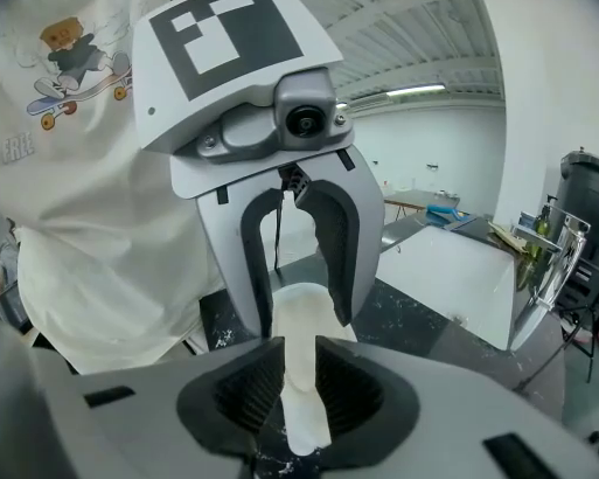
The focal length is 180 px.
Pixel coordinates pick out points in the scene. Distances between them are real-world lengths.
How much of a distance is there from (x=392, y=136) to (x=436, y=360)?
529.1 cm

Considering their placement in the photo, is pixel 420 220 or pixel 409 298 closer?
pixel 409 298

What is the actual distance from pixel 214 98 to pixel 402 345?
28.2 centimetres

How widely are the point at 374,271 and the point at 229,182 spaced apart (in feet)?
0.369

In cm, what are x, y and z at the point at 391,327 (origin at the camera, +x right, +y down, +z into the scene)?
(12.5, 11.8, 20.5)

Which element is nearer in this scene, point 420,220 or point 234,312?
point 234,312

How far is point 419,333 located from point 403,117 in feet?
17.422

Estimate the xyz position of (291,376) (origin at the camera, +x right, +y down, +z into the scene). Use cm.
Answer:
(-0.7, 12.4, 13.3)

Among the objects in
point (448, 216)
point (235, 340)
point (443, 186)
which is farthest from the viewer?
point (443, 186)

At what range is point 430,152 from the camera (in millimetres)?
3446

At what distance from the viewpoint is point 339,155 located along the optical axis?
0.372 feet

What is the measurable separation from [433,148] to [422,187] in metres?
0.980

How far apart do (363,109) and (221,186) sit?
221.88 inches

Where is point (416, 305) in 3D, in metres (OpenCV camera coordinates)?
(0.181, 0.100, 0.232)

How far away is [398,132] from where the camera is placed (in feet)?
12.605

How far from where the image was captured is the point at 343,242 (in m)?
0.123

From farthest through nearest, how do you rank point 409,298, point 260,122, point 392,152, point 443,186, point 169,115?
point 392,152 > point 443,186 > point 409,298 > point 260,122 > point 169,115

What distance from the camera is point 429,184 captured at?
369.0 cm

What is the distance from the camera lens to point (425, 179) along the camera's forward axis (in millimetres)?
3722

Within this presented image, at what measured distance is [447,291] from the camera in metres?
0.256

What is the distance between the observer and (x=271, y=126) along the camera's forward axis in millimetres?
91

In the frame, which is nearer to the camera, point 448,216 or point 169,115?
point 169,115

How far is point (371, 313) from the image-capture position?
23.2 centimetres
